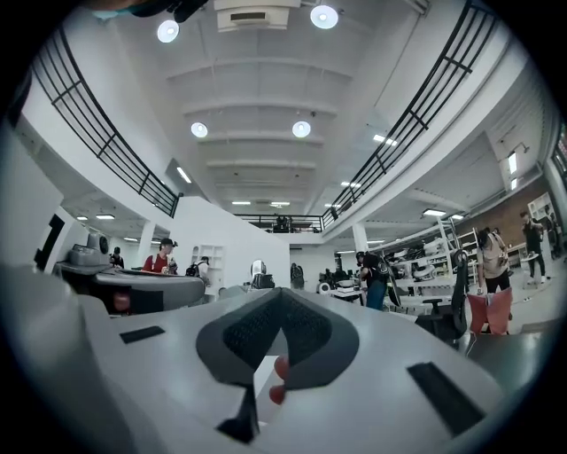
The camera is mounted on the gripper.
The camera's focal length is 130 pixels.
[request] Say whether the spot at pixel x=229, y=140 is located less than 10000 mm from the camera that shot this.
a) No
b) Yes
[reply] b) Yes
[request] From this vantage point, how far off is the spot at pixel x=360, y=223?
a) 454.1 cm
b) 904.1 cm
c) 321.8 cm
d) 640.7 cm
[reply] c) 321.8 cm
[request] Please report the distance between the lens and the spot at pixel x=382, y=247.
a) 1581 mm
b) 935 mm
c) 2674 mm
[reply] c) 2674 mm
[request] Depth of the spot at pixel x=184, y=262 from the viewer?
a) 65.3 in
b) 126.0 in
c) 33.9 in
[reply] b) 126.0 in
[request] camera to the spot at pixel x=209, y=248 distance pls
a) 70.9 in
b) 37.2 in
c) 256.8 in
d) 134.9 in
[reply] d) 134.9 in
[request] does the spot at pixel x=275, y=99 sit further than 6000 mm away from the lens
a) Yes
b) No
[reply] b) No
